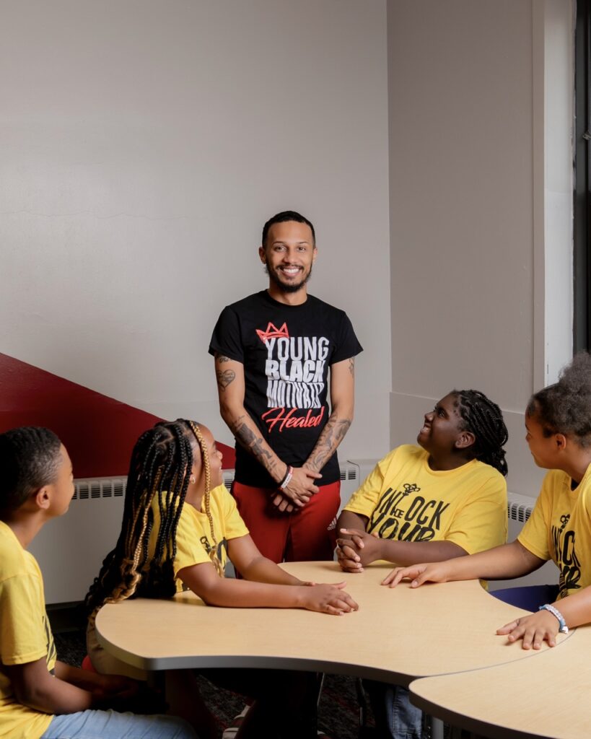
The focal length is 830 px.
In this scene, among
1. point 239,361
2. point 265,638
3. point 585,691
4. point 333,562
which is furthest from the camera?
point 239,361

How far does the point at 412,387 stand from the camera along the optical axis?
4020mm

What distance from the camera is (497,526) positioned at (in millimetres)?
2340

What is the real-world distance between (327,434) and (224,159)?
5.50ft

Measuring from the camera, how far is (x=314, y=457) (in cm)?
276

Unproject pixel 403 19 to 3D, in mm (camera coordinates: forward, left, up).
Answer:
(3979, -517, 1669)

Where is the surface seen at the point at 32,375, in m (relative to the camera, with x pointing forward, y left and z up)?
(3.64, 1.15, -0.03)

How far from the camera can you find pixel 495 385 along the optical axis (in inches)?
133

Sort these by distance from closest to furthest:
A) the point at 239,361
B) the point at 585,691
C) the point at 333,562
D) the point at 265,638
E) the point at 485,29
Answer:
the point at 585,691 < the point at 265,638 < the point at 333,562 < the point at 239,361 < the point at 485,29

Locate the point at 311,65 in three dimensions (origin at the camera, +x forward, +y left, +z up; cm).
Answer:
(402, -8, 147)

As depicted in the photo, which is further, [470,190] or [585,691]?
[470,190]

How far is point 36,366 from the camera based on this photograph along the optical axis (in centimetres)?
365

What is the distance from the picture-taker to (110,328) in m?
3.75

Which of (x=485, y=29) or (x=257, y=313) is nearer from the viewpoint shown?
(x=257, y=313)

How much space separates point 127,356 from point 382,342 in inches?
50.2

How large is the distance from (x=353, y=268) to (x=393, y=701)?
7.83ft

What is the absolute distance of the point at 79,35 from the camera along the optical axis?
3.64m

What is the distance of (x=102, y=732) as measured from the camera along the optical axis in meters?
1.63

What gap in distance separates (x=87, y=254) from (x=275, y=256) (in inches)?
50.5

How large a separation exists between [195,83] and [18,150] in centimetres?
86

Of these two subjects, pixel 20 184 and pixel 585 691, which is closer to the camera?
pixel 585 691

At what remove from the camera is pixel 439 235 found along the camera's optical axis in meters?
3.74

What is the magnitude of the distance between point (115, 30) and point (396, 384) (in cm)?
210
